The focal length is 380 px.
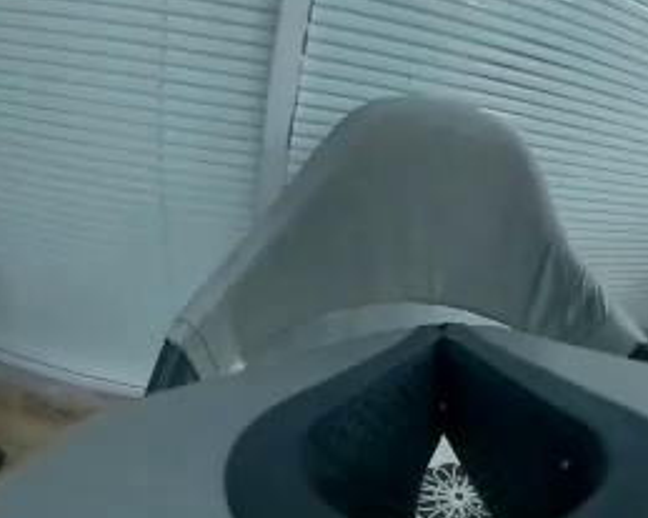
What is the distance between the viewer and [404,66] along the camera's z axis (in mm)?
438

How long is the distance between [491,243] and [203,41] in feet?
1.453

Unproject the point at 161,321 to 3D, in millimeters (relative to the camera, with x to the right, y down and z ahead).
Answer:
(-295, 120, 721)

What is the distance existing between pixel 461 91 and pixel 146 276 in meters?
0.584

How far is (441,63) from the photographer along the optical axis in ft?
1.420

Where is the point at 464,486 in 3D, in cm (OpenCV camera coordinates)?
(13.4, 25.5, 38.8)

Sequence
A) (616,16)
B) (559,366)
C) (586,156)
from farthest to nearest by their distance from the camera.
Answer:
(586,156)
(616,16)
(559,366)

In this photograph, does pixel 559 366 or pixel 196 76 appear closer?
pixel 559 366

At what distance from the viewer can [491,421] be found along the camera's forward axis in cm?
8.9

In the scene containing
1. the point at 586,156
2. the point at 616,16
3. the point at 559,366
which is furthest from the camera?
the point at 586,156

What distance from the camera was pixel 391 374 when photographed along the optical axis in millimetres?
92

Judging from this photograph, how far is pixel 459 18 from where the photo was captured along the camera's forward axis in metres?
0.392

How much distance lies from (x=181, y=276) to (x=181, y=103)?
289 mm

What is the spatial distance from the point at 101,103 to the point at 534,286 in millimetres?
625

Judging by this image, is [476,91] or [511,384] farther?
[476,91]

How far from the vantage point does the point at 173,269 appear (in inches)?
25.38

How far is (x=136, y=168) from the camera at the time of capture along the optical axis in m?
0.543

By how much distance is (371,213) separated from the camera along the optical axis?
42.0 cm

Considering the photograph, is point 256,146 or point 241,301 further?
point 256,146

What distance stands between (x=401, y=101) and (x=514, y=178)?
168mm

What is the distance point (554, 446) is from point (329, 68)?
0.472 meters

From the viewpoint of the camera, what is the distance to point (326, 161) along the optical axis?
14.70 inches

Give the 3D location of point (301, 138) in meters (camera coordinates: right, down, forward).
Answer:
(-0.035, -0.160, 0.506)
